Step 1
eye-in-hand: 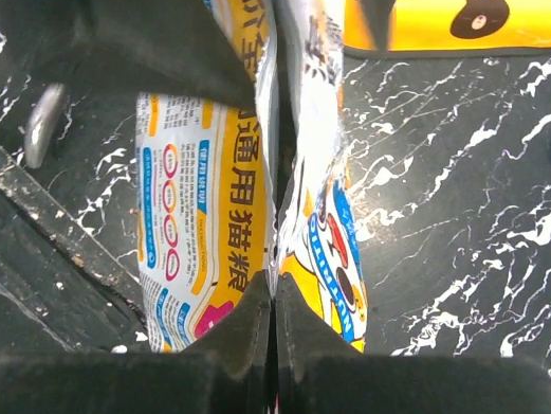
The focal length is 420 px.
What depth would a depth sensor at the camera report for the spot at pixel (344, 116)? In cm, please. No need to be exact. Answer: 41cm
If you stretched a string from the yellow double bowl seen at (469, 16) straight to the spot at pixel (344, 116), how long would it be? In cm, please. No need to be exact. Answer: 14cm
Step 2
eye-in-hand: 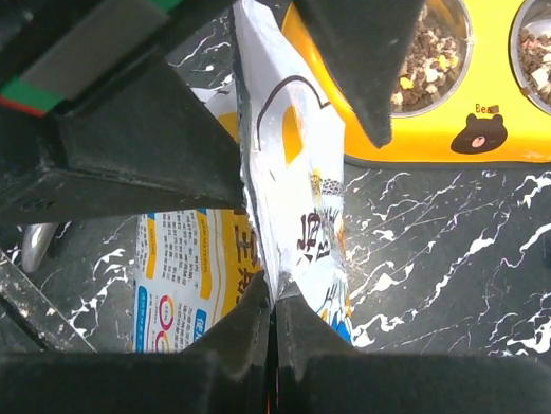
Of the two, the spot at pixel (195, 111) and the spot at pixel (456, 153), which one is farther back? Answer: The spot at pixel (456, 153)
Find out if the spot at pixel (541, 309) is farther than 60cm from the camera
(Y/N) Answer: N
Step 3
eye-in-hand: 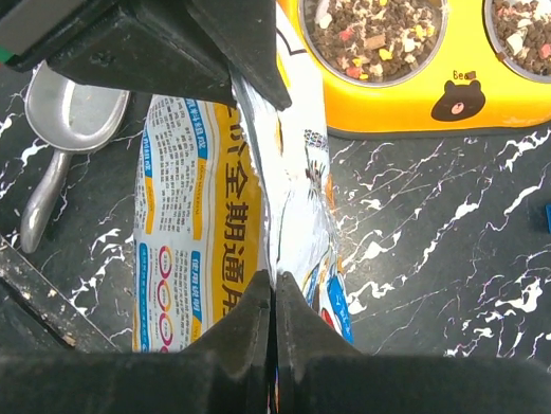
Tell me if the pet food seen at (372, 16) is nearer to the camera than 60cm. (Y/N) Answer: Y
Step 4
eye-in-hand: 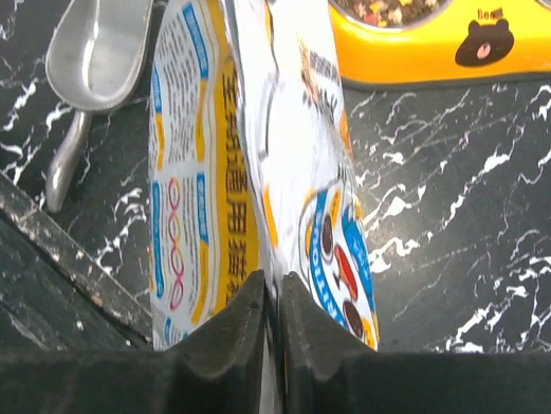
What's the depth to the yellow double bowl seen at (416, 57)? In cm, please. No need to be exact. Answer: 38cm
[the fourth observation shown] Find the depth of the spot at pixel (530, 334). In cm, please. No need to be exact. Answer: 43cm
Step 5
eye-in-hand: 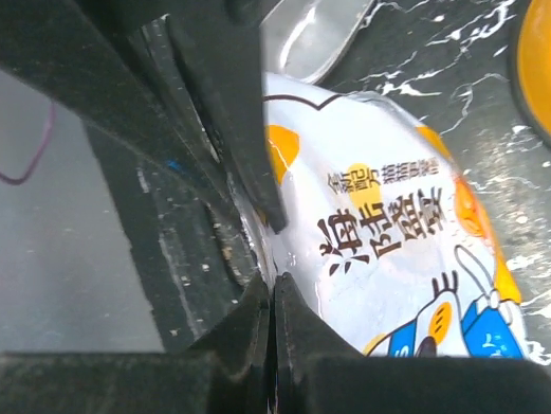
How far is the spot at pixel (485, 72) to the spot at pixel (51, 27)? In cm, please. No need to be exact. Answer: 37cm
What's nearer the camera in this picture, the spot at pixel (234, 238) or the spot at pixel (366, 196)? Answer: The spot at pixel (366, 196)
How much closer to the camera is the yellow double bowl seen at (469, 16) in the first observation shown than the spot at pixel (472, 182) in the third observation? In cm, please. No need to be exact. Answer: 7cm
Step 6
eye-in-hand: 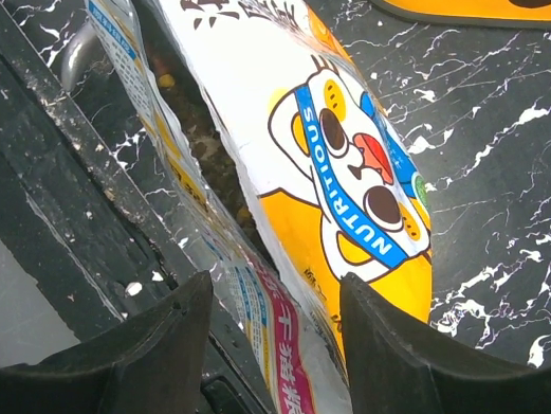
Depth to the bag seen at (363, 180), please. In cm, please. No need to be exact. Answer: 21cm
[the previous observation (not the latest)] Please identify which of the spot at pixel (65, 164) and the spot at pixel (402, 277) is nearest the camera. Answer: The spot at pixel (402, 277)
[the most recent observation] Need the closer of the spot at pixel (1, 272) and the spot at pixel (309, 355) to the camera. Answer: The spot at pixel (309, 355)
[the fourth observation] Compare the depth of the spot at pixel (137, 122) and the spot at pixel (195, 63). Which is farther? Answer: The spot at pixel (137, 122)
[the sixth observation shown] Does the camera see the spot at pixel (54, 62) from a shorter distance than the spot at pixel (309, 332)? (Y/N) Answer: N
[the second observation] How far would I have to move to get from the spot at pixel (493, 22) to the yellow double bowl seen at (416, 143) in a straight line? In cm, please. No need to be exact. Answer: 13cm
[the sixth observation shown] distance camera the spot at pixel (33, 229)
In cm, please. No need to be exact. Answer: 44cm
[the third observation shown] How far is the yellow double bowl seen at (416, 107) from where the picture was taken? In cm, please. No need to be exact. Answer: 40cm
